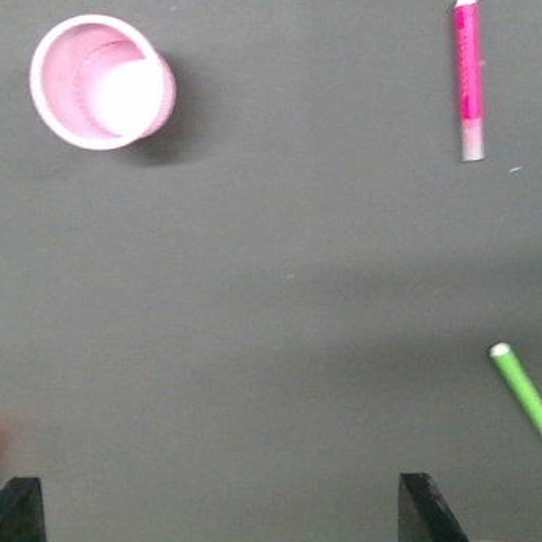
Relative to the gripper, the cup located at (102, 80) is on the left.
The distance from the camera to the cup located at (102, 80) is 511 mm.
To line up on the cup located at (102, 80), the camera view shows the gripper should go up.
